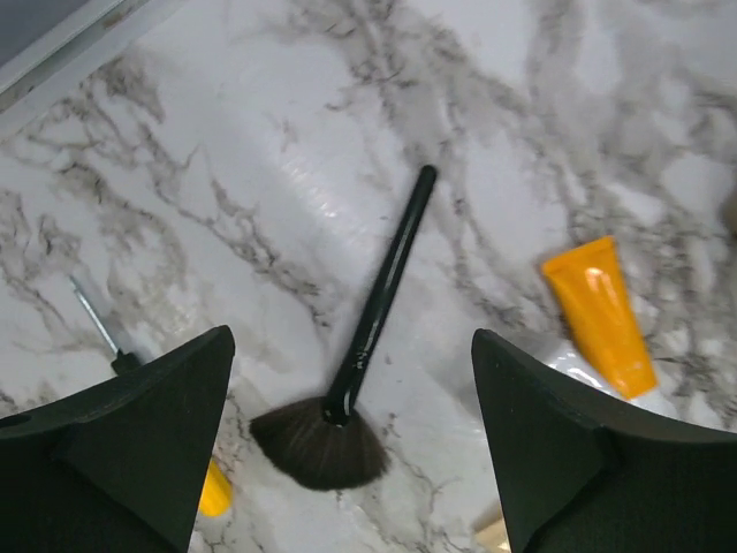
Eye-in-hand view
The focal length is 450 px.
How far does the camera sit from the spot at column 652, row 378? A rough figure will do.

26 centimeters

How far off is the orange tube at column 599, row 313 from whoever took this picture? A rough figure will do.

25 centimeters

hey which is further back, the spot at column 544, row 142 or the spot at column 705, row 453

The spot at column 544, row 142

